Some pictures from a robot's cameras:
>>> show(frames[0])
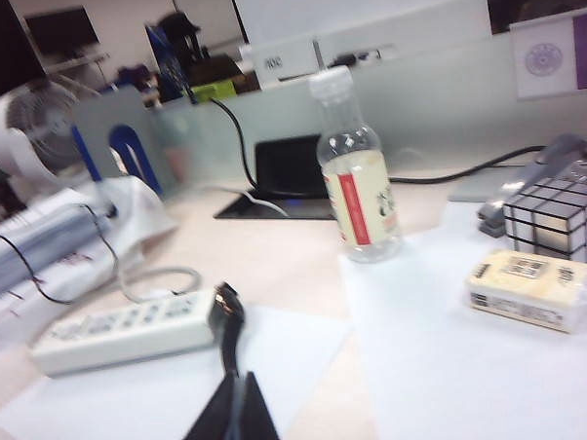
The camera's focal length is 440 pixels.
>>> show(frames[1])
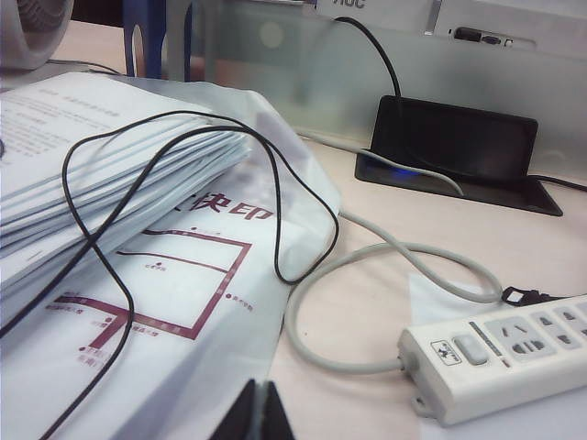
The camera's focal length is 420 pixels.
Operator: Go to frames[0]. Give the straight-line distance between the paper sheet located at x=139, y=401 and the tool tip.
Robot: 34.1 centimeters
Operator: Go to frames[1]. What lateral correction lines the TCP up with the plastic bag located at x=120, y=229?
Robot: left: 12.3 centimeters
